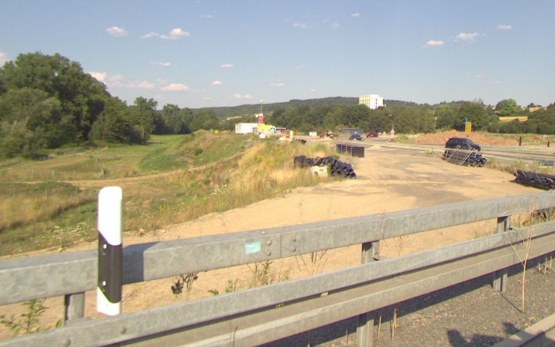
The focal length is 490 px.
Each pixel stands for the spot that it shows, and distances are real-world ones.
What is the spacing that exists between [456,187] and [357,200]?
30.5ft

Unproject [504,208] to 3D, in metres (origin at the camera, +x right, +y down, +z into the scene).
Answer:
(7.56, 1.13, 15.78)

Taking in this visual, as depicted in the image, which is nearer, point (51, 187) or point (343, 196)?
point (343, 196)

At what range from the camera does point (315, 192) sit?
21.8 meters

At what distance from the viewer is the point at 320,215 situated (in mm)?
14188

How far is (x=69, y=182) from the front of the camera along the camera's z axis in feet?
262

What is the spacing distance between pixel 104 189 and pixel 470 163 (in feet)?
158

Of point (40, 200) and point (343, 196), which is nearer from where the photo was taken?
point (343, 196)

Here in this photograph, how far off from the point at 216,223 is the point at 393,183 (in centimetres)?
1746

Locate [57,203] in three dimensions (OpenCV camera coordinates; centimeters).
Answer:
(-2209, 277, 5291)

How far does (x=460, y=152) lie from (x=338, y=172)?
17.1 metres

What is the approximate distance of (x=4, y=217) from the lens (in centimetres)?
4890

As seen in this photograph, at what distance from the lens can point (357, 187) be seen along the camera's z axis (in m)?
24.5

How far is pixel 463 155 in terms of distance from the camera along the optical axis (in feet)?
141

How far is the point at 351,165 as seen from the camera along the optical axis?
121 ft

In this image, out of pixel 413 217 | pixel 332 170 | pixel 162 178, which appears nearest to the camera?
pixel 413 217

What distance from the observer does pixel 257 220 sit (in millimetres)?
13470

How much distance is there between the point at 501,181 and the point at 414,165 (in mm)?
10586

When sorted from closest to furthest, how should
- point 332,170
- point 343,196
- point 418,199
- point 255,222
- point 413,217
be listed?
point 255,222
point 413,217
point 418,199
point 343,196
point 332,170

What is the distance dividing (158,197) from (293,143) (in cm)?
1798

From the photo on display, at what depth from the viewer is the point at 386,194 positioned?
20.6m

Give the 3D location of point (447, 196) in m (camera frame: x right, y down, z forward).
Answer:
(7.05, 0.93, 19.86)

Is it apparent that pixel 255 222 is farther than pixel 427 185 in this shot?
No
